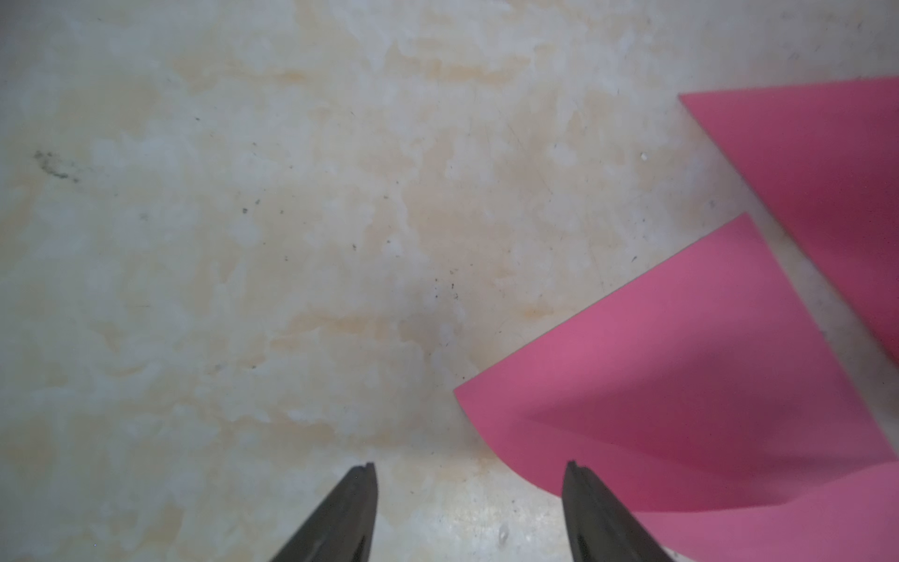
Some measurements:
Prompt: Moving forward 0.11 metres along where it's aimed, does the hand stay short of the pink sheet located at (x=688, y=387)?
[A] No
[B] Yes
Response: A

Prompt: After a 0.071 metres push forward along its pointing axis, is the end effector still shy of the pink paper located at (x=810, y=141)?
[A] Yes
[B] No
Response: A

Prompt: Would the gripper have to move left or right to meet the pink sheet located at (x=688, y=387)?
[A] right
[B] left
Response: A

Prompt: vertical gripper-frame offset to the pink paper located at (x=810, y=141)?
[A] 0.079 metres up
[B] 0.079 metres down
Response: A

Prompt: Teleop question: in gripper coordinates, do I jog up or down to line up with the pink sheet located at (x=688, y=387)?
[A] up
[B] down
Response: B

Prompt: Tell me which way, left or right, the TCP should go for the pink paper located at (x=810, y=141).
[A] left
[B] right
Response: B

